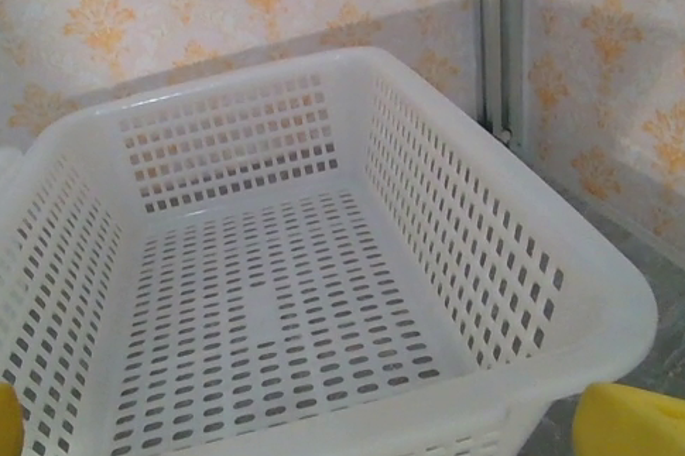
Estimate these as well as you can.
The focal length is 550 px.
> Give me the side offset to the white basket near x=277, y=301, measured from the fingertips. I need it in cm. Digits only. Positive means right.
-1.2
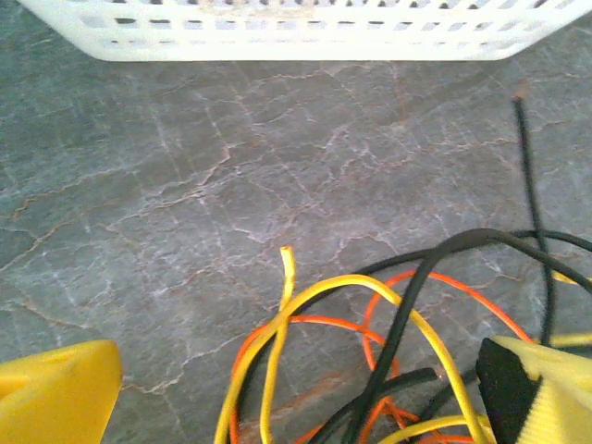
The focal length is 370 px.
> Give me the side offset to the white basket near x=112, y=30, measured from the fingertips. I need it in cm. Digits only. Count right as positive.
-6.2
